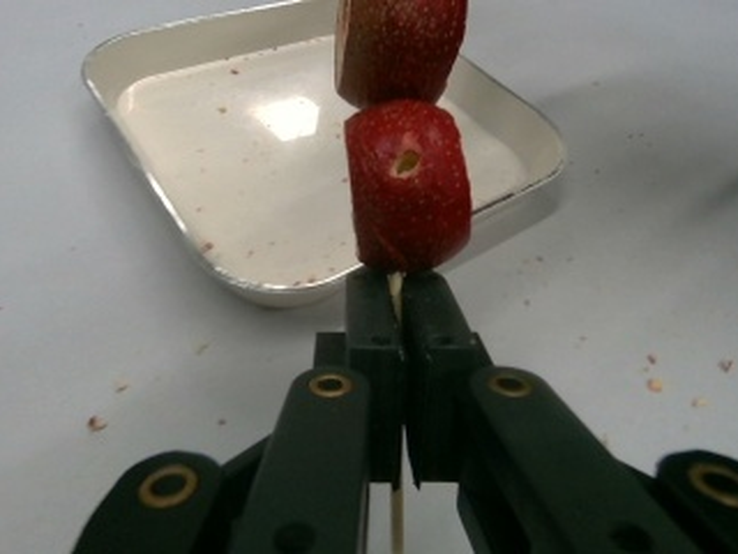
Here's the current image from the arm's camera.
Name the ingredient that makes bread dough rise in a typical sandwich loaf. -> Yeast
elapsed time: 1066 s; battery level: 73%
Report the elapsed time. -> 1066 s
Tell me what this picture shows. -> A dark robotic gripper holds a thin wooden skewer with red-skinned fruit pieces on it, in front of a shallow metal tray on a pale surface scattered with crumbs.
Guess how far the surface at (314, 118) is from the lens. -> Its depth is about 20.9 cm.
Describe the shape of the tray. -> Rectangular with rounded corners
Has the thin skewer at (395, 287) got more than 20 cm of space between it and the camera? Answer yes or no. -> no
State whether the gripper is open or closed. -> The gripper is closed around the skewer.
